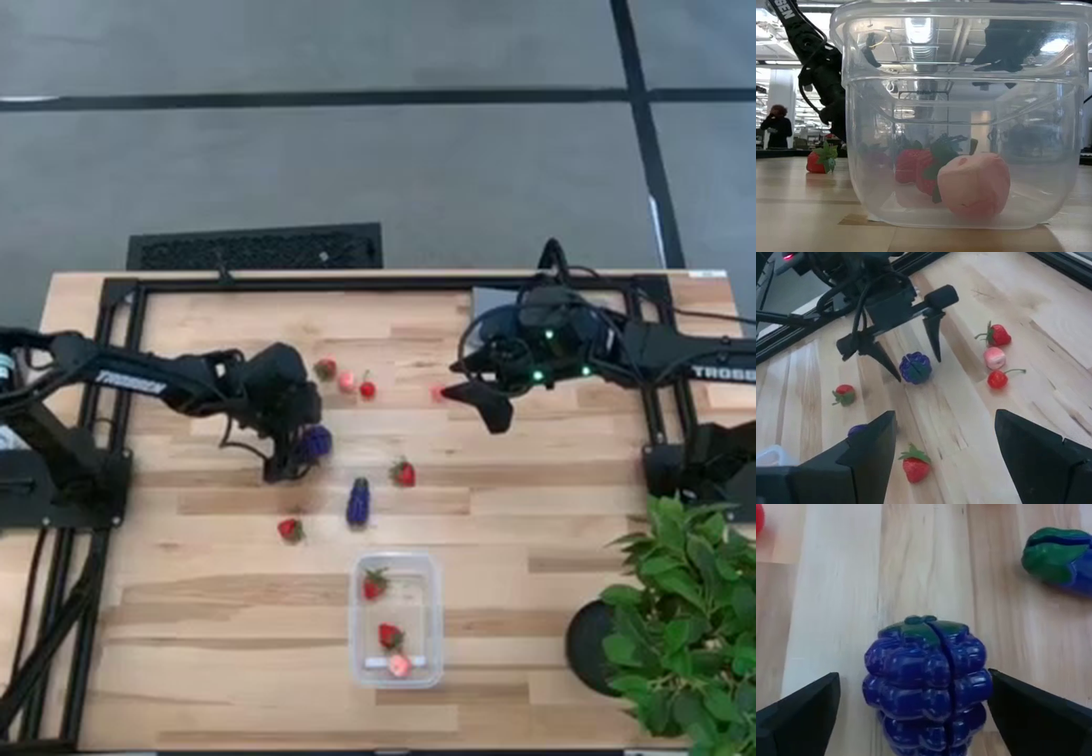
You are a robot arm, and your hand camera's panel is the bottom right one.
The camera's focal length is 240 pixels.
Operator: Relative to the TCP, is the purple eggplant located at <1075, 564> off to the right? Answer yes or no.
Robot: yes
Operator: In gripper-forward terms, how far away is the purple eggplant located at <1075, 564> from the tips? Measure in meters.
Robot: about 0.030 meters
